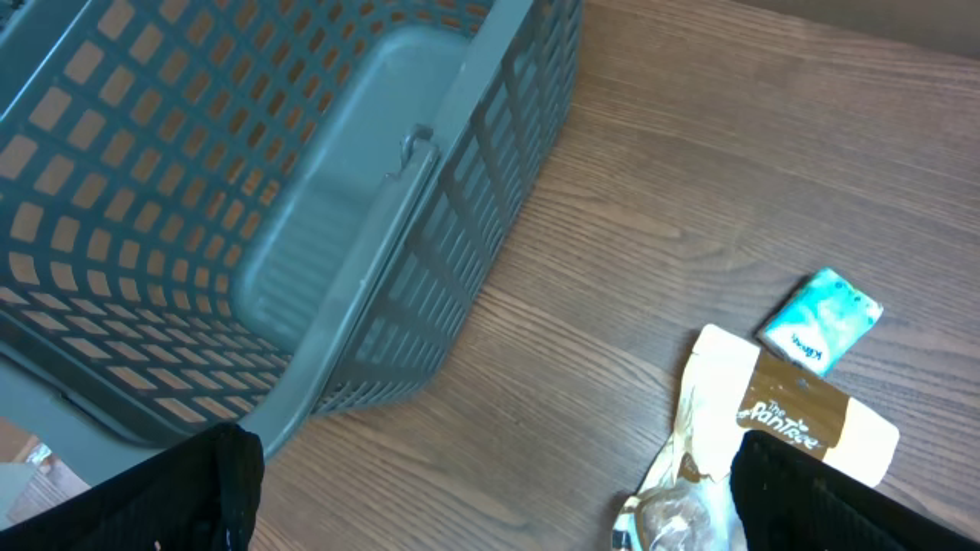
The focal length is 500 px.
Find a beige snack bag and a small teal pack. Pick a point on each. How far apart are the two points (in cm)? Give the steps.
Beige snack bag: at (746, 392), depth ≈ 35.8 cm
Small teal pack: at (829, 314), depth ≈ 37.7 cm
Gap in the image plane ≈ 9.2 cm
Depth gap = 37.7 - 35.8 = 1.9 cm
Total distance = sqrt(gap in the image plane^2 + depth gap^2) = sqrt(9.2^2 + 1.9^2) = 9.4 cm
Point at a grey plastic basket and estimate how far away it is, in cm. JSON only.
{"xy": [273, 153], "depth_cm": 47.2}
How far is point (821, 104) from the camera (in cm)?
45.5
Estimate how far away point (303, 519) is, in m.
0.442
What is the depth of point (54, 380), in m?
0.211
